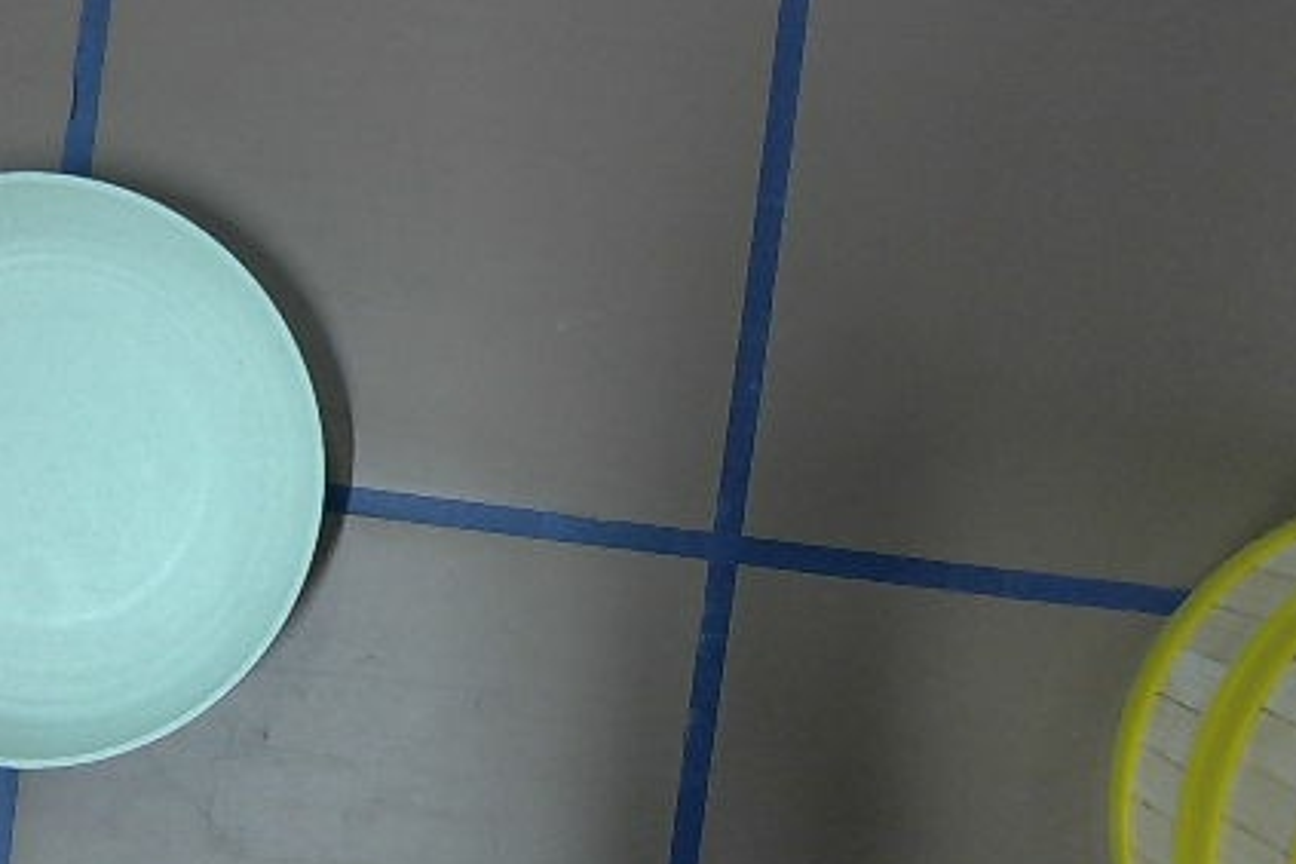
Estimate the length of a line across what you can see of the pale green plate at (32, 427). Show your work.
Real span ~ 20.0 cm
Edges: (29, 176), (29, 764)
Span in the image = 764 - 176 = 588 px
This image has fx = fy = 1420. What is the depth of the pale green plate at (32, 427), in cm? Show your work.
Distance = focal length * real span / span in the image = 1420 * 20.0 / 588 = 48.3 cm
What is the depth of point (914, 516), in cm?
49.9
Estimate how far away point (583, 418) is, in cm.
50.0
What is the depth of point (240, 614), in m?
0.492
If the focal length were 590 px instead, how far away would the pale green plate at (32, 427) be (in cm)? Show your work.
Distance = focal length * real span / span in the image = 590 * 20.0 / 588 = 20.1 cm
